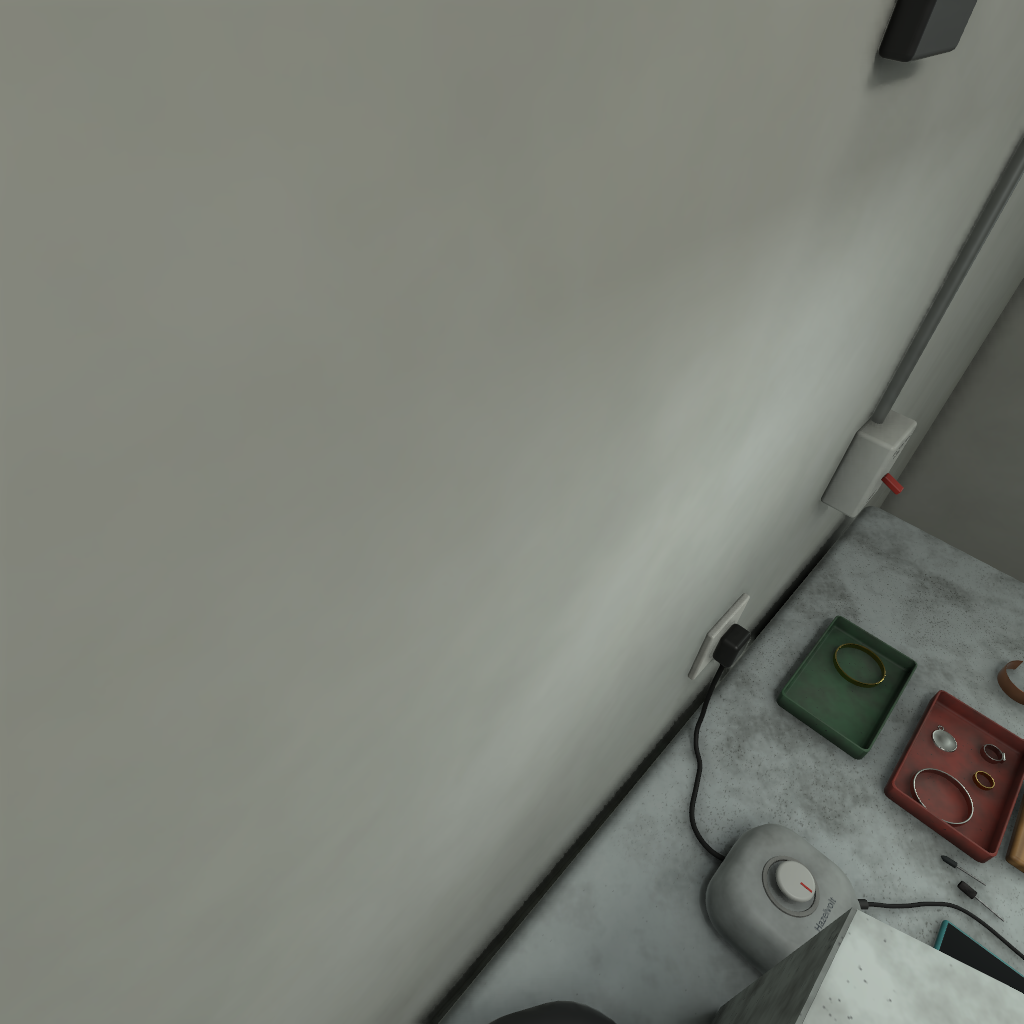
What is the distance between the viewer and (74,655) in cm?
13.3

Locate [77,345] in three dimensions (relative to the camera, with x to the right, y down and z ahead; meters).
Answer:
(-0.066, -0.025, 0.104)

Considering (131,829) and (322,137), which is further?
(131,829)

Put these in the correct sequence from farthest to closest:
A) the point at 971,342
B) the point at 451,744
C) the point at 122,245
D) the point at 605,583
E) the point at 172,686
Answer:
the point at 971,342
the point at 605,583
the point at 451,744
the point at 172,686
the point at 122,245

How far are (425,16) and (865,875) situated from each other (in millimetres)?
907

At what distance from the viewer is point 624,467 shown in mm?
298

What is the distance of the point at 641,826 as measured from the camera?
0.778m

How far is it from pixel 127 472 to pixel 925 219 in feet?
1.794

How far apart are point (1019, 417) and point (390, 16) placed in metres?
1.857

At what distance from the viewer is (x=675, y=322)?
25.9 centimetres

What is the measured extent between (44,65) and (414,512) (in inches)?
5.02

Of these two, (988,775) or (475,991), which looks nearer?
(475,991)

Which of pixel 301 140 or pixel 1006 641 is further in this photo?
pixel 1006 641

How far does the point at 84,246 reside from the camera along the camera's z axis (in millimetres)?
97

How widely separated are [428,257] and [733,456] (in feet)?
1.051

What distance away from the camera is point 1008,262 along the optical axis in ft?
3.421

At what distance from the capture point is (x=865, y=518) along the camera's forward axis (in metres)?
1.203

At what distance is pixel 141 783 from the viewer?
6.60 inches

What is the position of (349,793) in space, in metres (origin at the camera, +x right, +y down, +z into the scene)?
(-0.063, 0.108, 0.261)

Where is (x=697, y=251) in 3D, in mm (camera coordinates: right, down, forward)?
(66, -93, 242)

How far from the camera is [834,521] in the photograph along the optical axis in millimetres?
1125

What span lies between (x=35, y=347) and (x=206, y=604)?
69 mm

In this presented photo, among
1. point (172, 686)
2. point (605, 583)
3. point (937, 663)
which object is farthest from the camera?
point (937, 663)
